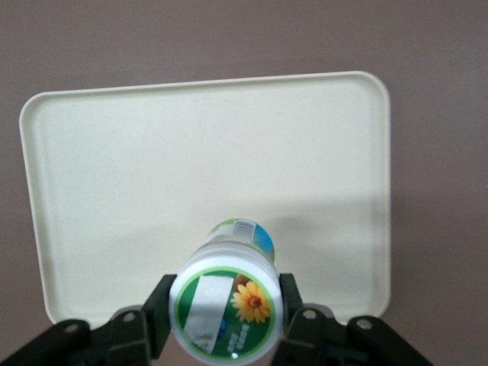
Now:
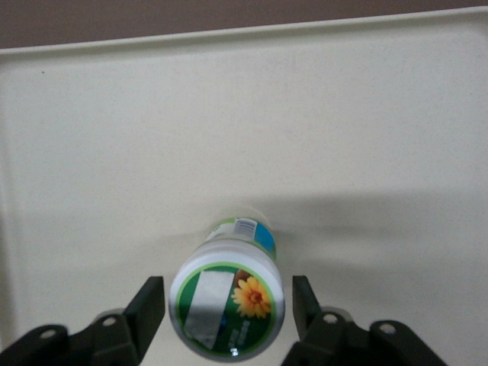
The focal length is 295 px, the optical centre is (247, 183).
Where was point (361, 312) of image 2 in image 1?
[288, 267]
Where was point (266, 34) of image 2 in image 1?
[224, 84]
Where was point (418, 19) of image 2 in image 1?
[320, 76]
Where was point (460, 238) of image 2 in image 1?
[351, 217]
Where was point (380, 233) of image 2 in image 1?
[300, 214]
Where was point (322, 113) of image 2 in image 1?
[261, 136]
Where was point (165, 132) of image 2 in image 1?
[158, 147]
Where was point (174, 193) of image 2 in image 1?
[163, 187]
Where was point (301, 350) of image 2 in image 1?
on the gripper
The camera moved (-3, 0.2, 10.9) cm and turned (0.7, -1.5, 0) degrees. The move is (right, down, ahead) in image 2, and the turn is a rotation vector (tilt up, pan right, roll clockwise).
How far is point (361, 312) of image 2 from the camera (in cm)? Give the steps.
Match in image 1: (288, 267)
Lens distortion: small
With the camera's turn undone = (288, 267) rotated by (-0.7, 1.5, 0) degrees = (296, 271)
Shift in x = 296 - 361 = -65 px
Pixels from centre = 296 - 247 = 49 px
Depth = (focal length * move right - pixels from centre * move ahead) / shift = (295 * (-3) - 49 * 10.9) / (-65) = (-885 - 534.1) / (-65) = -1419.1 / (-65) = 21.8 cm
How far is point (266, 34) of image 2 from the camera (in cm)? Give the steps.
Match in image 1: (224, 84)
Lens distortion: small
With the camera's turn undone = (224, 84) rotated by (-0.7, 1.5, 0) degrees = (232, 88)
Shift in y = 88 - 34 = 54 px
Pixels from centre = 88 - 183 = -95 px
Depth = (focal length * move down - pixels from centre * move ahead) / shift = (295 * 0.2 - (-95) * 10.9) / 54 = (59 - (-1035.5)) / 54 = 1094.5 / 54 = 20.3 cm
